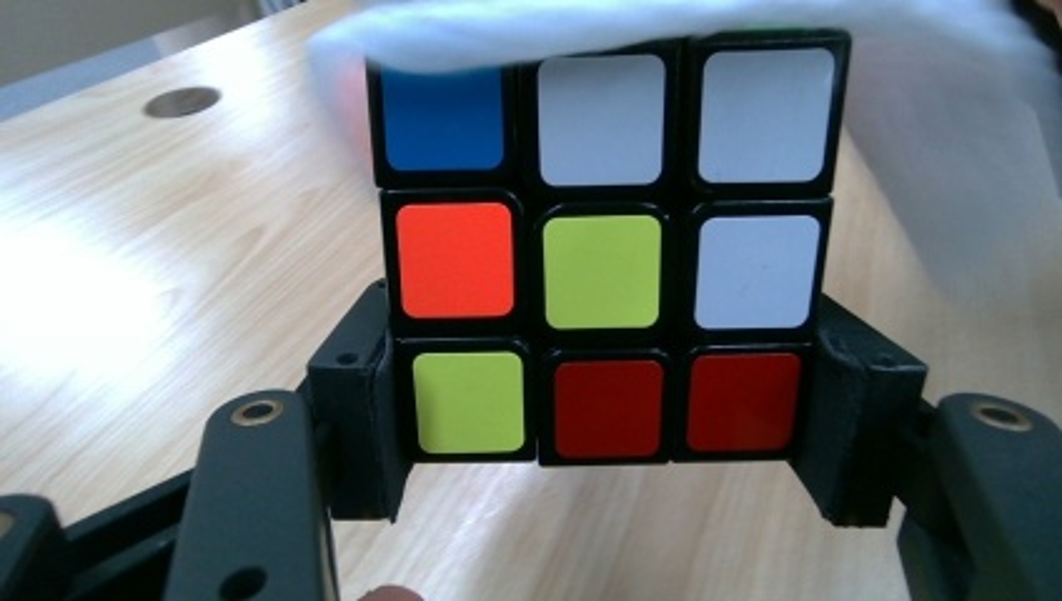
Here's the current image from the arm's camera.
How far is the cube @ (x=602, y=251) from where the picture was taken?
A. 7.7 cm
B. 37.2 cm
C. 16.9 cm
A.
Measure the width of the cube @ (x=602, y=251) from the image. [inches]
0.6 in
